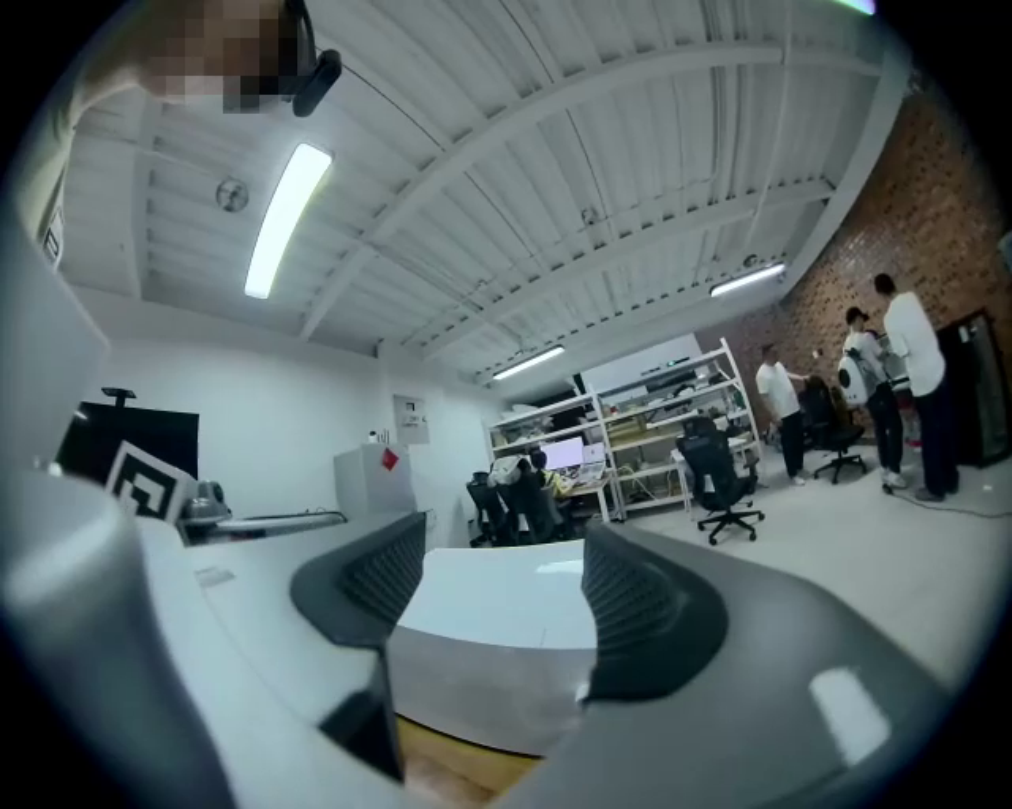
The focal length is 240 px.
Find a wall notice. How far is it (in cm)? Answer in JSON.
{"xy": [408, 419], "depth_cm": 296.4}
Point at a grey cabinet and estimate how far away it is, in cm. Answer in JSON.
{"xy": [367, 482], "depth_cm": 175.2}
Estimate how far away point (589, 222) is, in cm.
210.3
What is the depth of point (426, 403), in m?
3.28
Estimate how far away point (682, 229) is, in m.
1.99
